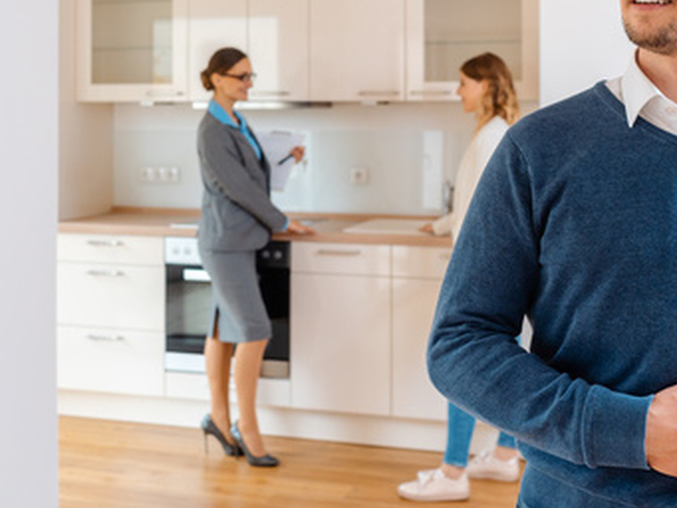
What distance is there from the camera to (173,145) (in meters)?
5.37

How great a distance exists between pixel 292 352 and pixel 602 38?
5.79ft

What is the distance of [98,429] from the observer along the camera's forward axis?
473 cm

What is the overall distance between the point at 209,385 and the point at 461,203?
132cm

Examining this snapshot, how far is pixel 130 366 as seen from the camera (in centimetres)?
471

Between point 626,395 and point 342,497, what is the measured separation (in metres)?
2.84

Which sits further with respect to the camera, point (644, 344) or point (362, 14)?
point (362, 14)

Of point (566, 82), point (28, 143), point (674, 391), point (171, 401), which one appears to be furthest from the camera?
point (171, 401)

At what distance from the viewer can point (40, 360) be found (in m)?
3.32

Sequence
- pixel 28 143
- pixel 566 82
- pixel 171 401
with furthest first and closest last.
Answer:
pixel 171 401 > pixel 566 82 > pixel 28 143

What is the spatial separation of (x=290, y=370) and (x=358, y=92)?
122 cm

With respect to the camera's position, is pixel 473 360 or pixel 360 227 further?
pixel 360 227

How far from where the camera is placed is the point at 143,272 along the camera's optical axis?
15.2ft

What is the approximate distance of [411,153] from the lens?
4.95 metres

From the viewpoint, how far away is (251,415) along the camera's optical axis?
421cm

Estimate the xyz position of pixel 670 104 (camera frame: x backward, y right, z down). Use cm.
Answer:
(-117, 37, -17)

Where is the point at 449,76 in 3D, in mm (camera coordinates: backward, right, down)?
(-4486, 471, -754)

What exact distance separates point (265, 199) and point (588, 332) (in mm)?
3005

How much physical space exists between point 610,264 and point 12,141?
2.35m

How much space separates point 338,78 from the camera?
15.2 ft

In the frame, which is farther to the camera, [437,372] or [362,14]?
[362,14]

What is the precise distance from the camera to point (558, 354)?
121 cm

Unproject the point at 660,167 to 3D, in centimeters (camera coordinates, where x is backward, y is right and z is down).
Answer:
(-117, 36, -10)
